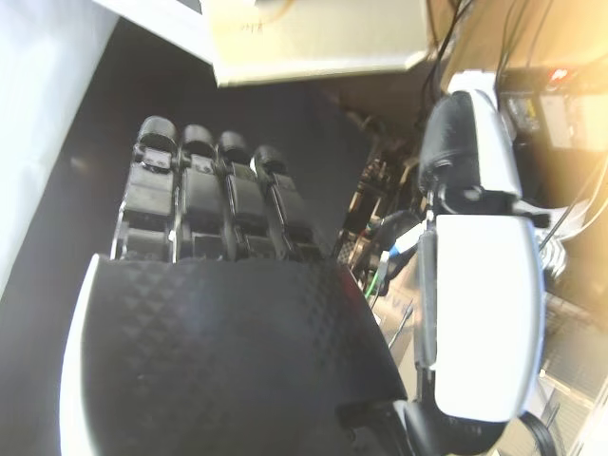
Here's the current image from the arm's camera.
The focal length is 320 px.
point (x=304, y=67) depth from viewpoint: 24.0 centimeters
point (x=282, y=50) depth from viewpoint: 23.5 centimeters
depth to point (x=459, y=83): 63.5 centimeters
